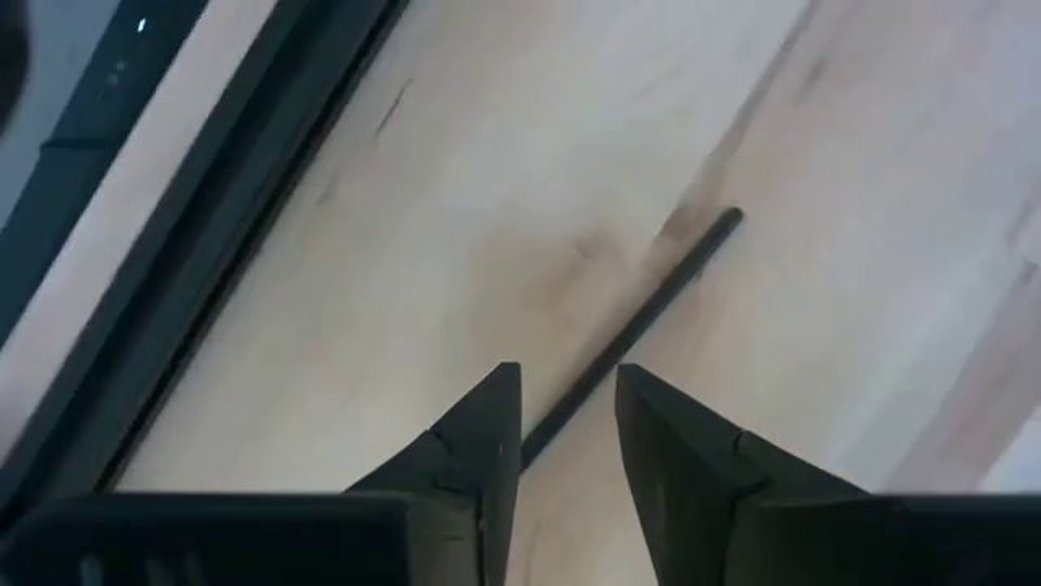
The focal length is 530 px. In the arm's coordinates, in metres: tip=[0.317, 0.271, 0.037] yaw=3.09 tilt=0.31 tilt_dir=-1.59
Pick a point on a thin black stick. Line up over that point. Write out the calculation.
Thin black stick: pixel (653, 301)
Going straight down, the gripper lands at: (561, 358)
Offset right in the image: about 0.027 m
Offset up in the image: about 0.016 m
Image right, in the arm's axes = (cos(yaw), sin(yaw)) = (cos(3.09), sin(3.09)) = (-0.999, 0.052)
Image up, in the arm's axes = (-sin(yaw), cos(yaw)) = (-0.052, -0.999)
Move = offset right * image right + offset up * image up = 0.027 * (-0.999, 0.052) + 0.016 * (-0.052, -0.999) = (-0.028, -0.015) m
Goal = tip + move = (0.317, 0.271) + (-0.028, -0.015) = (0.289, 0.256) m
Distance to move = sqrt((-0.028)^2 + (-0.015)^2) = 0.032 m
Lined up before moving (within 0.02 m)? 0.032 >= 0.02, so no
